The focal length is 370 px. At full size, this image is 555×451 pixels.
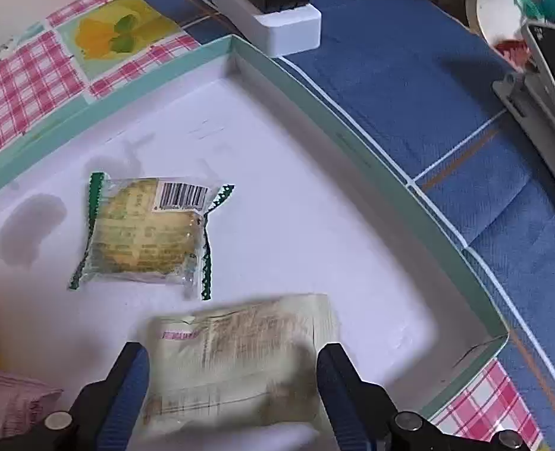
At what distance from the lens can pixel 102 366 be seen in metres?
0.154

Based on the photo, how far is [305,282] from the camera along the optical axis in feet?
0.564

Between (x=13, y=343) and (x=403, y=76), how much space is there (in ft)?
1.010

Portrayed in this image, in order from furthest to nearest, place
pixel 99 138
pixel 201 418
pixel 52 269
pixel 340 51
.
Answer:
pixel 340 51
pixel 99 138
pixel 52 269
pixel 201 418

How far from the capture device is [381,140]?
0.704 ft

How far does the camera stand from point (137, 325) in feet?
0.536

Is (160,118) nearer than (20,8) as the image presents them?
Yes

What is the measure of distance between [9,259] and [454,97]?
32.0cm

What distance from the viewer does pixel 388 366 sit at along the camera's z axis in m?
0.154

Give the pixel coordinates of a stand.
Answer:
(543, 131)

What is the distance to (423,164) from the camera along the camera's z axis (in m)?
0.207

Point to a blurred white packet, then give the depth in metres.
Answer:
(241, 363), 0.133 metres

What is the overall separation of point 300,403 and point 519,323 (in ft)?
0.419

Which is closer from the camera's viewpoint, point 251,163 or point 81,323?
point 81,323

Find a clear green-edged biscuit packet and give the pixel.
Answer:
[146,233]

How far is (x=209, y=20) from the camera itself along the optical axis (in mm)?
280

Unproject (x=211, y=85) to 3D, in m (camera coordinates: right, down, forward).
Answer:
(-0.043, -0.096, 0.234)

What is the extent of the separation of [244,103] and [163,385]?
0.564 ft

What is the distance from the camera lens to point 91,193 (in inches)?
7.21

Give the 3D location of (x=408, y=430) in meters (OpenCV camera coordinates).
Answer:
(0.032, 0.046, 0.072)
